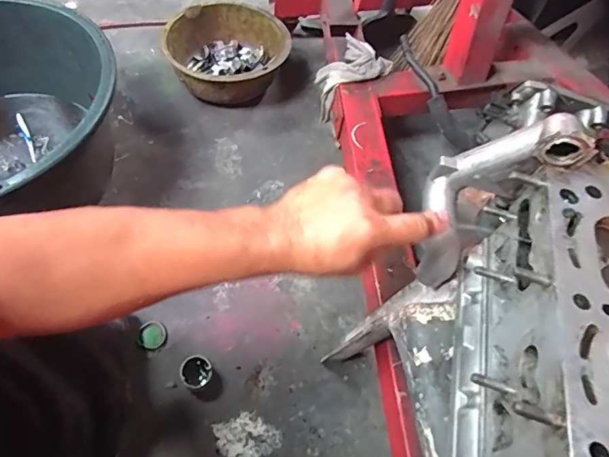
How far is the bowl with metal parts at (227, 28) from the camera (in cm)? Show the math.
Opposite edges: (161, 45), (292, 45)
Physical size ≈ 33.8 cm
Size in the image = 292 - 161 = 131 px
Focal length ≈ 460 px
Depth = focal length · physical size / size in the image = 460 · 33.8 / 131 = 118.7 cm
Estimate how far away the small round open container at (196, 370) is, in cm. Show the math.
Opposite edges: (195, 355), (195, 391)
Physical size ≈ 6.2 cm
Size in the image = 391 - 355 = 36 px
Depth = focal length · physical size / size in the image = 460 · 6.2 / 36 = 79.2 cm
